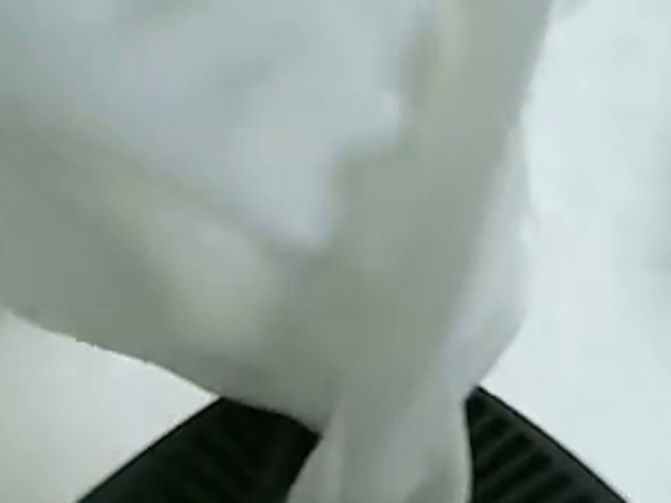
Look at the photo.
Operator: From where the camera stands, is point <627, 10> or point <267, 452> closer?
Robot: Point <267, 452>
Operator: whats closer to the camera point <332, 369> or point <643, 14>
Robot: Point <332, 369>
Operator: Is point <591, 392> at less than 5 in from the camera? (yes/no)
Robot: No
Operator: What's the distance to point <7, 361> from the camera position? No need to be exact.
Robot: 10 in
